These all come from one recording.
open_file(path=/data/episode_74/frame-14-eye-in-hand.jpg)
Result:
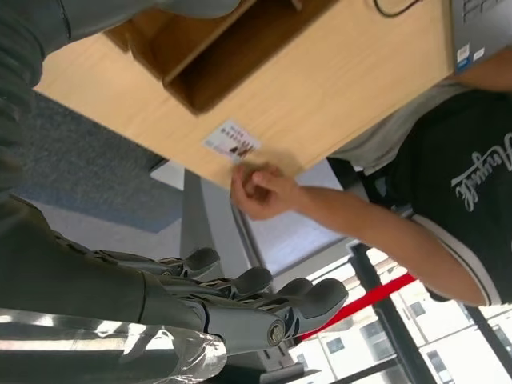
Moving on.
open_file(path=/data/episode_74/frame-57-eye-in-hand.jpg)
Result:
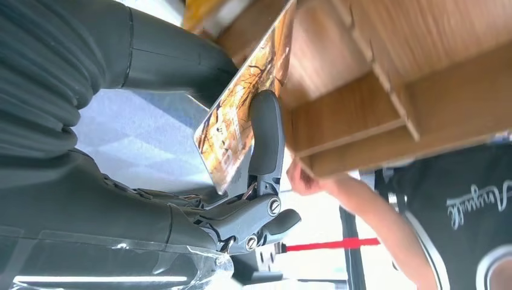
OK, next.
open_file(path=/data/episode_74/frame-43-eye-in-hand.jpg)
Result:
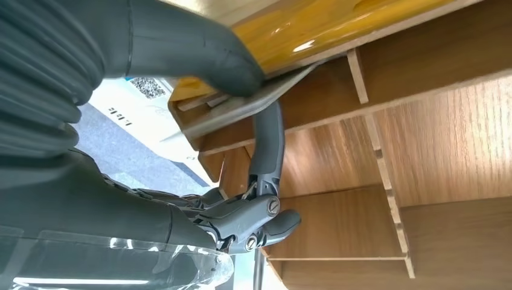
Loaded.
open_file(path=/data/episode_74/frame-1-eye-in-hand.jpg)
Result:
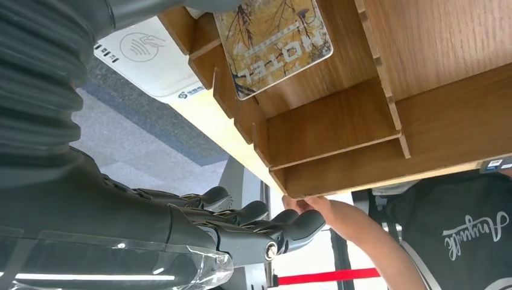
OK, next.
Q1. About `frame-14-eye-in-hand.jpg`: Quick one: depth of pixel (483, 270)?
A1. 691 mm.

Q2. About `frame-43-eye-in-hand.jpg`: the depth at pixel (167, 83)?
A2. 191 mm.

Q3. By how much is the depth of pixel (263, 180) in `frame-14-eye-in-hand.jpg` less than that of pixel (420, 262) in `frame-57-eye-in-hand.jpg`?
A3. 130 mm.

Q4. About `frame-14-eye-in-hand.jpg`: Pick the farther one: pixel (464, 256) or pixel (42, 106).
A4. Pixel (42, 106).

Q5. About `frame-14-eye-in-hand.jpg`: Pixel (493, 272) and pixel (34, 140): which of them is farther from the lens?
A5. Pixel (34, 140).

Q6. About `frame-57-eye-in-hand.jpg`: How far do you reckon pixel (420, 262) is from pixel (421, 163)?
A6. 298 mm.

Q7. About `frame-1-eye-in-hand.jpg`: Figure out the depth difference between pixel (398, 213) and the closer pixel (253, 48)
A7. 714 mm.

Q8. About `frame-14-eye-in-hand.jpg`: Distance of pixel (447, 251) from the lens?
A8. 721 mm.

